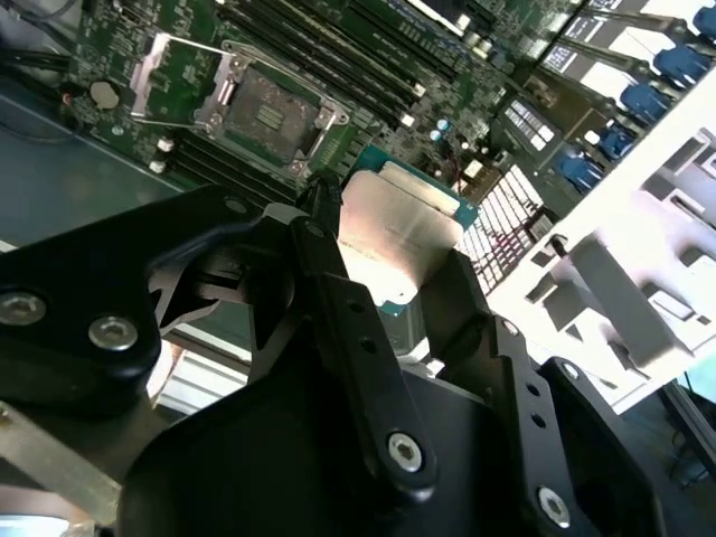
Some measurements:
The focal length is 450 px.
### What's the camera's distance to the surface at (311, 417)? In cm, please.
7.1

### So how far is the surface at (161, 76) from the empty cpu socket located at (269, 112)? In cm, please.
8.2

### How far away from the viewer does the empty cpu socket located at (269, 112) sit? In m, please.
0.335

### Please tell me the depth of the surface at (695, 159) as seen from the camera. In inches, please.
13.3

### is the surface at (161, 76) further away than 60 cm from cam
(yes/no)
no

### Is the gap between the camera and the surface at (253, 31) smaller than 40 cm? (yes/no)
yes

